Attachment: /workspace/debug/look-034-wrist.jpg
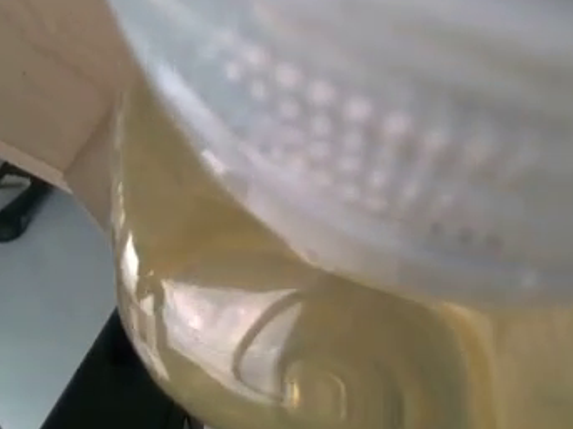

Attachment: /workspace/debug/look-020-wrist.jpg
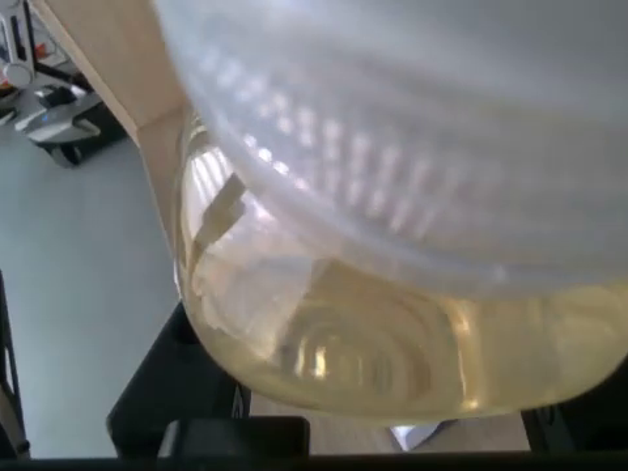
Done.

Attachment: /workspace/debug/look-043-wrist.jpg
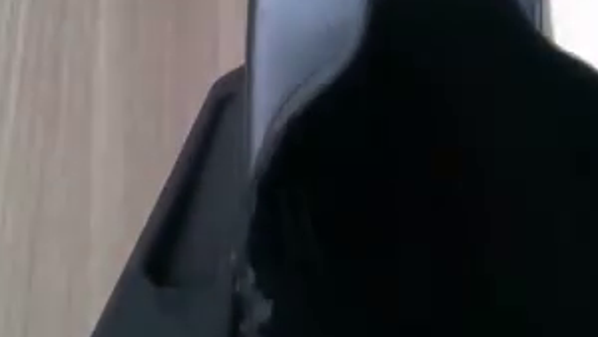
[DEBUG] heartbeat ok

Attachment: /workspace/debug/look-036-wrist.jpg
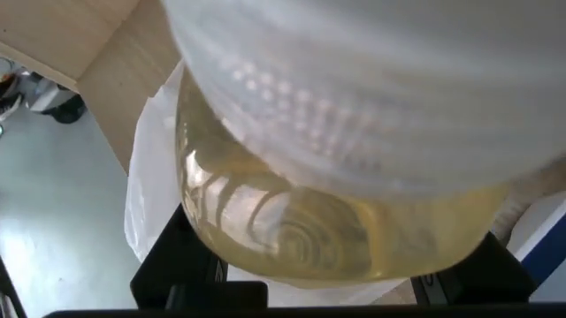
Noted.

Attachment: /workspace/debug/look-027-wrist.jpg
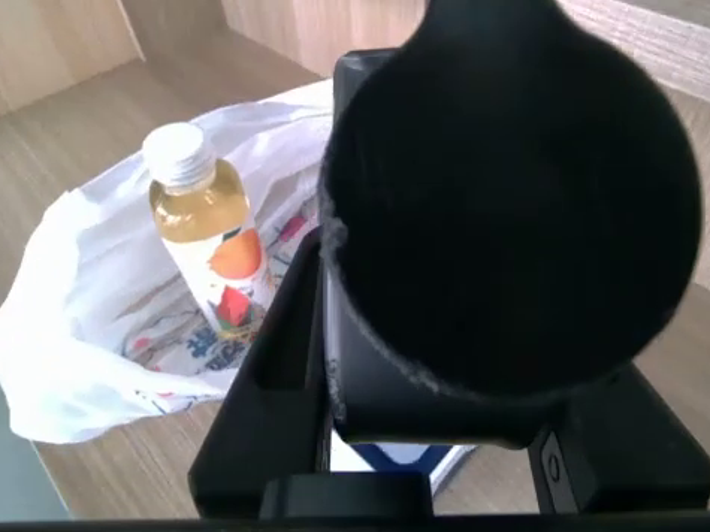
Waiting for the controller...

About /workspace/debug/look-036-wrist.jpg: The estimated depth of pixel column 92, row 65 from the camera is 0.5m.
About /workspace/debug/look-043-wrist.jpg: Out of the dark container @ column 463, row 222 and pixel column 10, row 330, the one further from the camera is pixel column 10, row 330.
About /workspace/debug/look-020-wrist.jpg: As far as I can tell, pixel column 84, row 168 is 2.2m from the camera.
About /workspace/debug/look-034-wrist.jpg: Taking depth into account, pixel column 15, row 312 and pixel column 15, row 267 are 0.2m apart.
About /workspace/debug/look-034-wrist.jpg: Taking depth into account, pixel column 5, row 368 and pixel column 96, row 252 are 0.5m apart.
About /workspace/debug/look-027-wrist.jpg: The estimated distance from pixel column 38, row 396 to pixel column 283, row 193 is 0.3m.
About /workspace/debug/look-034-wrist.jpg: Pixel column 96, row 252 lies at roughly 2.0m from the camera.
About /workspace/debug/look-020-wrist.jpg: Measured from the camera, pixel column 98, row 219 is 2.0m away.
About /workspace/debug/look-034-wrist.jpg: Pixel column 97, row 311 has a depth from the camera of 1.8m.
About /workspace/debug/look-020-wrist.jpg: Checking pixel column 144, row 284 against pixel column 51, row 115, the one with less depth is pixel column 144, row 284.
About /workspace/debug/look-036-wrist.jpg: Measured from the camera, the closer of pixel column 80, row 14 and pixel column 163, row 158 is pixel column 163, row 158.
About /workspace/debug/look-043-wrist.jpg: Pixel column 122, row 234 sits 0.4m from the camera.
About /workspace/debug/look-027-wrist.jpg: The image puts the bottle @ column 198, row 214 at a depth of 0.3m.
